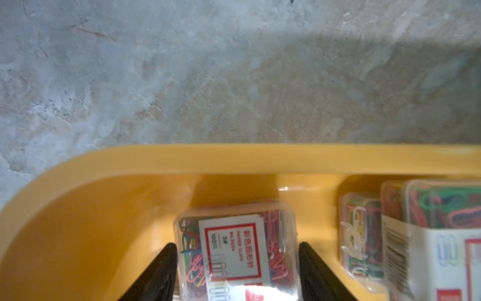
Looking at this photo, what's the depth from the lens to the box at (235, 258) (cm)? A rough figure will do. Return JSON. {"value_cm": 9}
